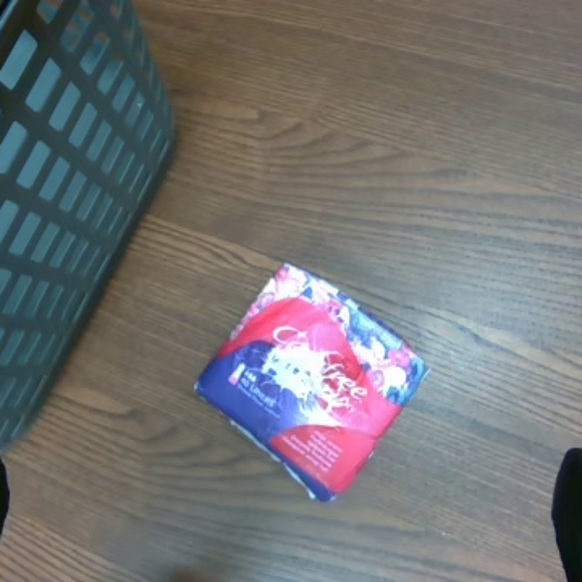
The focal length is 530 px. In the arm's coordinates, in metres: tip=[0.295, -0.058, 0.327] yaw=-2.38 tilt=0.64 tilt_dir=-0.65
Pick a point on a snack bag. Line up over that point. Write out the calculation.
Snack bag: pixel (311, 379)
Spot straight below the gripper: (314, 408)
Error right in the picture: about -0.003 m
Error up in the picture: about 0.020 m
Picture right, in the arm's axes = (cos(yaw), sin(yaw)) = (cos(-2.38), sin(-2.38)) = (-0.724, -0.690)
Picture up, in the arm's axes = (-sin(yaw), cos(yaw)) = (0.690, -0.724)
Move = error right * picture right + error up * picture up = -0.003 * (-0.724, -0.690) + 0.020 * (0.690, -0.724) = (0.016, -0.012) m
Target = tip + move = (0.295, -0.058) + (0.016, -0.012) = (0.311, -0.070) m
Distance to move = sqrt(0.016^2 + (-0.012)^2) = 0.02000 m
Lined up before moving (within 0.02 m)? 0.02000 >= 0.02, so no
